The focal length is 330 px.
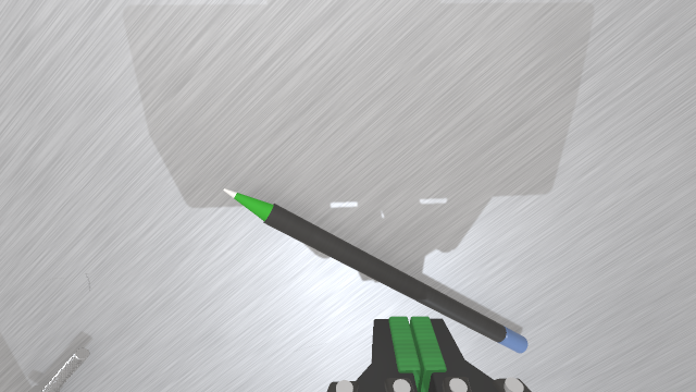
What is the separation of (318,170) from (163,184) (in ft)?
0.17

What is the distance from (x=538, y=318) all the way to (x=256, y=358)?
0.13 meters

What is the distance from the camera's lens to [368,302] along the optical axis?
138 millimetres

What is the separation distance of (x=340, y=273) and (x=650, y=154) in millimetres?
122

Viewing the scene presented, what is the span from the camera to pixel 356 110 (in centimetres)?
10.7

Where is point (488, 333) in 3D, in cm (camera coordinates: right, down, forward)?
(5.9, 5.7, 13.9)

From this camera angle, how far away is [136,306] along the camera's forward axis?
0.13 meters

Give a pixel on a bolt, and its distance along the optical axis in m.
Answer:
(63, 372), 0.131 m

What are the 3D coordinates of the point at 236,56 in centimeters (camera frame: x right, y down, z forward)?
(-3.3, -4.1, 9.8)

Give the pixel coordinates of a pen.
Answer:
(378, 270)

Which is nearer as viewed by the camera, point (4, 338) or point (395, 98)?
point (395, 98)

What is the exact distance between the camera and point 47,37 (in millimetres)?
93

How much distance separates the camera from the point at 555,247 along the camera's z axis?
13.4 centimetres

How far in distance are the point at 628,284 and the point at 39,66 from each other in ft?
0.75

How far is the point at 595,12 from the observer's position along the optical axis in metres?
0.10

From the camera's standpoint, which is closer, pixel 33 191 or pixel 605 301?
pixel 33 191

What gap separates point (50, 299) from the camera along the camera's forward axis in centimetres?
12.7

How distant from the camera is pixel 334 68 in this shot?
10.2cm
